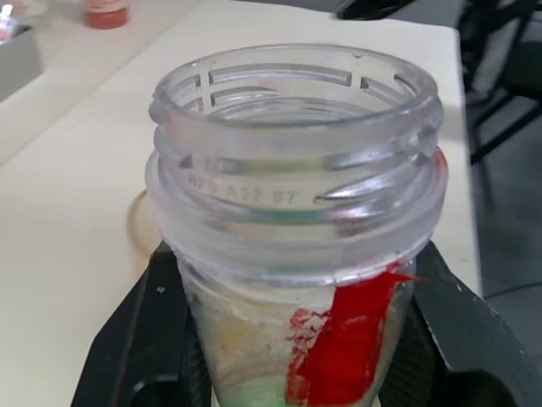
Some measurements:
which one is more distant the point at [140, 338] or the point at [446, 35]
the point at [446, 35]
Report the depth value at the point at [416, 319]. A rough figure will do.
64 millimetres
Report the depth value at the point at [463, 310]. A rough figure will do.
63 millimetres
i need the depth for the point at [202, 377]
A rough figure will do.
68 millimetres
how far the point at [416, 319] from the point at [463, 310]
A rough figure will do.
6 millimetres
Tell me the distance from the viewpoint to the point at [293, 354]. A rough figure will do.
60 millimetres
What distance separates the point at [290, 366] from the camera? A rough figure will do.
61 millimetres
